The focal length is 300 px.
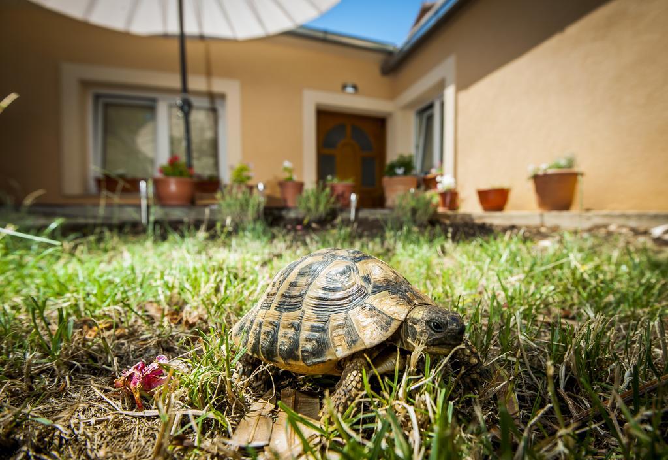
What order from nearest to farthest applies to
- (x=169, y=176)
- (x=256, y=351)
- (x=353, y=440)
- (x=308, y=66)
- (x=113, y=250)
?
(x=353, y=440), (x=256, y=351), (x=113, y=250), (x=169, y=176), (x=308, y=66)

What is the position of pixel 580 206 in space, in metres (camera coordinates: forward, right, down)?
(3.45, 2.83, -0.27)

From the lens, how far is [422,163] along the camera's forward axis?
725 centimetres

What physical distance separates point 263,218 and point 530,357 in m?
3.30

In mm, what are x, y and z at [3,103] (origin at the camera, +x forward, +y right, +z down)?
(1668, -1835, -701)

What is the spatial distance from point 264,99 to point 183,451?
679 cm

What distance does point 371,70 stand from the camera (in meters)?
7.36

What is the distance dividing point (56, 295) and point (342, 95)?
6.67 metres

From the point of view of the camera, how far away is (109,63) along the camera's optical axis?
5719 millimetres

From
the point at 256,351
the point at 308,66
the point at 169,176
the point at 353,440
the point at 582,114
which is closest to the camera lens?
the point at 353,440

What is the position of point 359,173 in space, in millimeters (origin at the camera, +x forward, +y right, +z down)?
(7664, 658, -1440)

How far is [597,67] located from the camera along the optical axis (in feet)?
11.6

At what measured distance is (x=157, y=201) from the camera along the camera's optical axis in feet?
15.8

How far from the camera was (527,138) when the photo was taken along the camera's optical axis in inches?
173

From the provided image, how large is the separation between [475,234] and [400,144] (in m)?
4.49

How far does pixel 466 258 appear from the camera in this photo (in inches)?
91.9

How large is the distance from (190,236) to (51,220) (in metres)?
2.19

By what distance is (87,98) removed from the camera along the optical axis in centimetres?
586

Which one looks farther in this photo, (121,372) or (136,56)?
(136,56)

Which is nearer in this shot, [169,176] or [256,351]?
[256,351]

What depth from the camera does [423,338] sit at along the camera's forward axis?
0.83m

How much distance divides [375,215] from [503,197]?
6.36 feet
